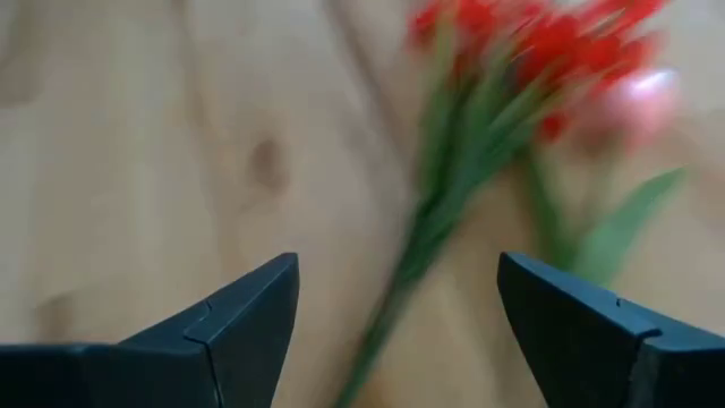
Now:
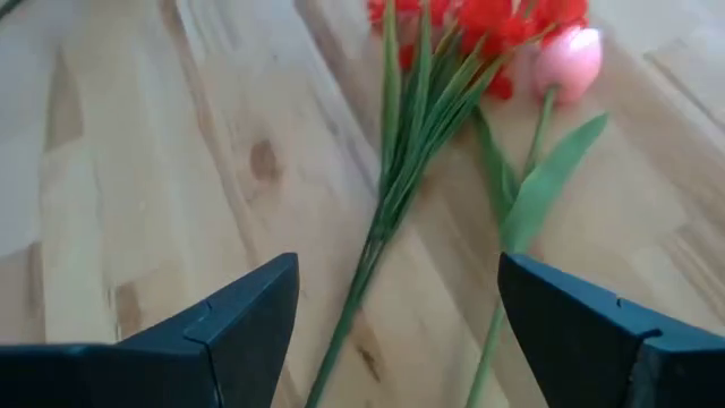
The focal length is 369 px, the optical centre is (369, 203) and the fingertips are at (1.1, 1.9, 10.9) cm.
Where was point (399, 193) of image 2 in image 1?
[436, 225]
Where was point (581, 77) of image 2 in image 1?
[649, 121]
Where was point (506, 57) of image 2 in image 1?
[568, 90]
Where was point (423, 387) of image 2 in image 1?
out of view
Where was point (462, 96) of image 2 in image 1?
[522, 123]
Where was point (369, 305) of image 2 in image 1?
[388, 359]
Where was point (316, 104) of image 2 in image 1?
[340, 111]
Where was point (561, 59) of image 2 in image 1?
[624, 102]
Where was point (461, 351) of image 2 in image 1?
out of view
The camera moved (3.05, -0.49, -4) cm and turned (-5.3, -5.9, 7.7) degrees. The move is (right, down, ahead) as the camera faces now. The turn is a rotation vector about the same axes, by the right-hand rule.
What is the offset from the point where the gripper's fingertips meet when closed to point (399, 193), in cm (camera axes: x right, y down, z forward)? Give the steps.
In image 1: (436, 225)
Lens distortion: small
With the camera's turn undone = (436, 225) rotated by (5.3, 5.9, -7.7) degrees = (476, 179)
Shift in x = 476 - 399 = 77 px
Pixels from centre = 476 - 369 = 107 px
Depth = (focal length · move right - pixels from centre · move ahead) / shift = (369 · 3.05 - 107 · (-4)) / 77 = (1125.45 - (-428)) / 77 = 1553.45 / 77 = 20.2 cm
Right of the camera = (x - centre x) · depth / focal length = (399 - 369) · 20.2 / 369 = 1.6 cm
Down from the camera = (y - centre y) · depth / focal length = (193 - 203) · 20.2 / 369 = -0.5 cm
From the fingertips = (right, down, depth) - fingertips = (1.6, -0.5, 20.2) - (1.1, 1.9, 10.9) = (0.5, -2.4, 9.3) cm
Is that point where the fingertips would close? no
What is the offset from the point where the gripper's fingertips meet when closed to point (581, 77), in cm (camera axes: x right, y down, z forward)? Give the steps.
In image 1: (649, 121)
Lens distortion: small
With the camera's turn undone = (649, 121) rotated by (5.3, 5.9, -7.7) degrees = (707, 30)
Shift in x = 707 - 581 = 126 px
Pixels from centre = 707 - 369 = 338 px
Depth = (focal length · move right - pixels from centre · move ahead) / shift = (369 · 3.05 - 338 · (-4)) / 126 = (1125.45 - (-1352)) / 126 = 2477.45 / 126 = 19.7 cm
Right of the camera = (x - centre x) · depth / focal length = (581 - 369) · 19.7 / 369 = 11.3 cm
Down from the camera = (y - centre y) · depth / focal length = (77 - 203) · 19.7 / 369 = -6.7 cm
From the fingertips = (right, down, depth) - fingertips = (11.3, -6.7, 19.7) - (1.1, 1.9, 10.9) = (10.2, -8.6, 8.8) cm
Is that point where the fingertips would close? no
